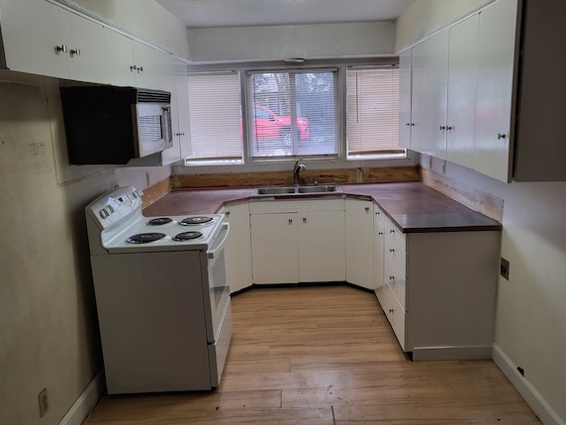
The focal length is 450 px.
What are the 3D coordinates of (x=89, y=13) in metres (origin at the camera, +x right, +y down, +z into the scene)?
(-0.92, -0.95, 2.17)

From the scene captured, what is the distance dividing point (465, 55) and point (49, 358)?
8.85ft

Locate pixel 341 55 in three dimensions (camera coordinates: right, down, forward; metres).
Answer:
(0.56, -1.47, 4.25)

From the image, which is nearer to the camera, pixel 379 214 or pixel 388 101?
pixel 379 214

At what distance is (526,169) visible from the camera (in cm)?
203

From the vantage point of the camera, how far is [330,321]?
3516 millimetres

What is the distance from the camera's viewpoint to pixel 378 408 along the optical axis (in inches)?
96.3

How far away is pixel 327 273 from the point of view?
13.7 ft

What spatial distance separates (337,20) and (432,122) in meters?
1.47

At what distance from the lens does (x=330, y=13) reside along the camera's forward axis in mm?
3769

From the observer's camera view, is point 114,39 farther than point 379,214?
No

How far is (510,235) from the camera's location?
2.60 metres

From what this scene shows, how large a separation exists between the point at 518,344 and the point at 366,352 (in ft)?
3.08

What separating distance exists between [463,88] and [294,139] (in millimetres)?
2207

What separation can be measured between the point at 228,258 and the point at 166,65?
166 cm

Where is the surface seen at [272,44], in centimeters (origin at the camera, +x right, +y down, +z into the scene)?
(-10, -157, 422)

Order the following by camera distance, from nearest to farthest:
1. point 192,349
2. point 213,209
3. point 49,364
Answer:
point 49,364, point 192,349, point 213,209

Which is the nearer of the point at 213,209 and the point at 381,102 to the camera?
the point at 213,209

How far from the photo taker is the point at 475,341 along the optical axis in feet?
9.38

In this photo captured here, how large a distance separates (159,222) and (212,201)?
87 centimetres

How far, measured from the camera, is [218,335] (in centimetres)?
273

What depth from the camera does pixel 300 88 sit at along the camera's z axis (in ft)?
14.7

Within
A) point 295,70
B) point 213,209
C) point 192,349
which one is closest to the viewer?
point 192,349
